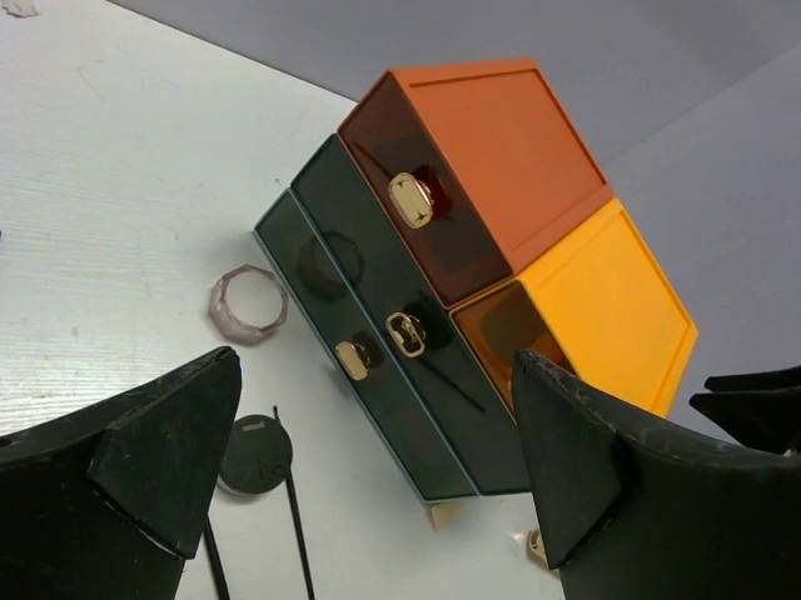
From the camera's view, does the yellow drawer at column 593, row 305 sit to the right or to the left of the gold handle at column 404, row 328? Right.
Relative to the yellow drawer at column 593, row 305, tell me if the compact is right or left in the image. Left.
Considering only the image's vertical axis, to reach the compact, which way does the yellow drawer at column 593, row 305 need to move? Down.
